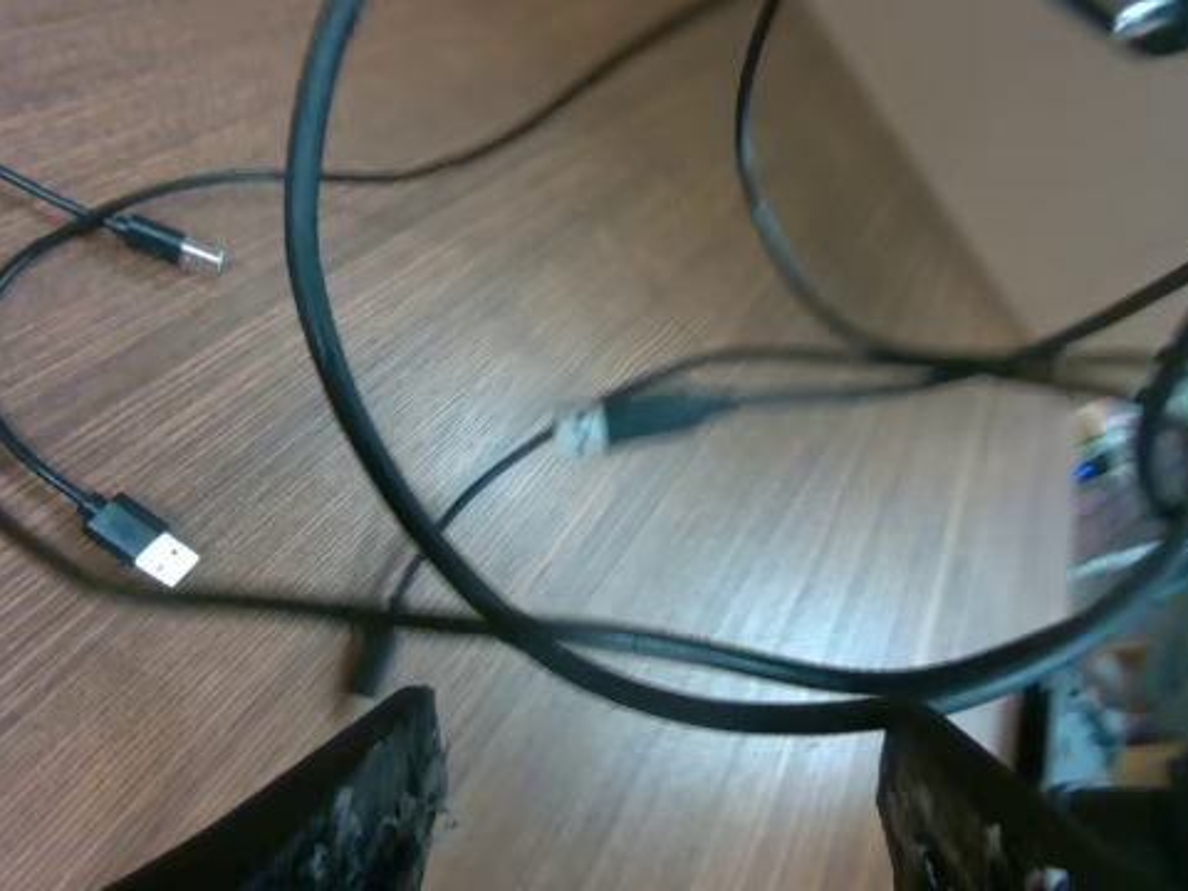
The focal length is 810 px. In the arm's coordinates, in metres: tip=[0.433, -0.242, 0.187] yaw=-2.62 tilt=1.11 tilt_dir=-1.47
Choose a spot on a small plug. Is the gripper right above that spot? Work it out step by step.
Small plug: at (152, 236)
Going straight down, the gripper lands at: (229, 815)
Gap right in the picture ≈ -0.071 m
Gap up in the picture ≈ 0.174 m
Picture right, in the arm's axes = (cos(yaw), sin(yaw)) = (cos(-2.62), sin(-2.62)) = (-0.867, -0.498)
Picture up, in the arm's axes = (-sin(yaw), cos(yaw)) = (0.498, -0.867)
Move = gap right · picture right + gap up · picture up = -0.071 · (-0.867, -0.498) + 0.174 · (0.498, -0.867) = (0.148, -0.115) m
Goal = tip + move = (0.433, -0.242) + (0.148, -0.115) = (0.581, -0.357) m
Length of the move = √(0.148² + (-0.115)²) = 0.187 m
Lined up (within 0.02 m)? 0.187 ≥ 0.02, so no
